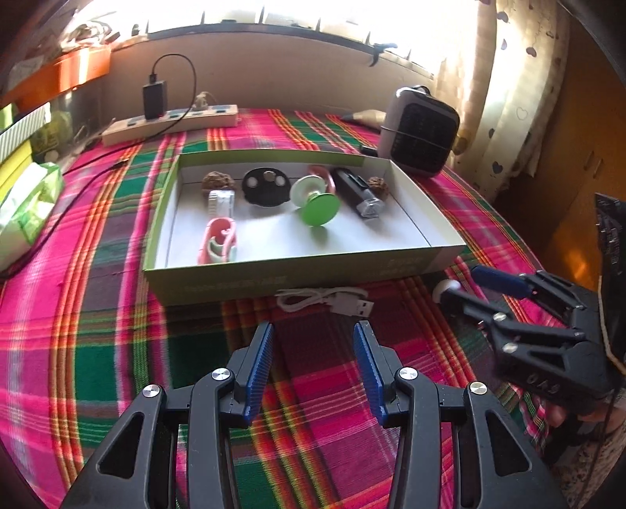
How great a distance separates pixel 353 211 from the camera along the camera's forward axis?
0.24 m

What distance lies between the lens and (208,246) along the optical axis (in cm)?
15.2

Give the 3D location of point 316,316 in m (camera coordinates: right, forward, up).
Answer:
(0.003, 0.153, -0.032)

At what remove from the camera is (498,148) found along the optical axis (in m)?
0.62

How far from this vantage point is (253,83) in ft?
1.46

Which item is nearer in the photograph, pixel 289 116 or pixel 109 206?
pixel 109 206

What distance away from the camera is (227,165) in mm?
215

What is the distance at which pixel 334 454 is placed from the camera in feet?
0.32

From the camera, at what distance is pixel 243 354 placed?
0.300 feet

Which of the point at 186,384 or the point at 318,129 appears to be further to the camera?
the point at 318,129

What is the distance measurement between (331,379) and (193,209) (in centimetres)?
17.8

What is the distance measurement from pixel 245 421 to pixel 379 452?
0.09 metres

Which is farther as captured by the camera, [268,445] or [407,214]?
[407,214]

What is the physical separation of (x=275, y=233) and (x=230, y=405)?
0.15 meters

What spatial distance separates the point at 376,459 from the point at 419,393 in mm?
73

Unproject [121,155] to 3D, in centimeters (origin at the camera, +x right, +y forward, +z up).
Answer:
(-28.6, 24.8, 16.6)

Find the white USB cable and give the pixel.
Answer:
(344,305)

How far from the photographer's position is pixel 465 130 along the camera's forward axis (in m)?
0.42
